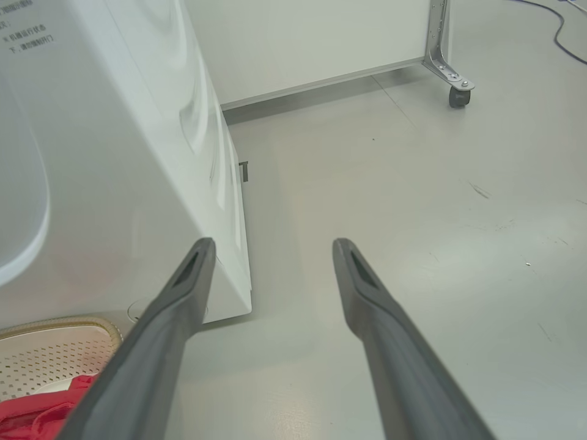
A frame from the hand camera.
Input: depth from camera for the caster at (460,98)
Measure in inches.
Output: 26.2
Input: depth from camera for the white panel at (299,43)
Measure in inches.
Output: 25.9
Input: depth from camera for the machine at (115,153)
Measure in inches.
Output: 7.8
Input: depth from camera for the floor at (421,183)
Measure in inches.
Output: 21.5
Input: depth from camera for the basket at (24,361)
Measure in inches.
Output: 12.7
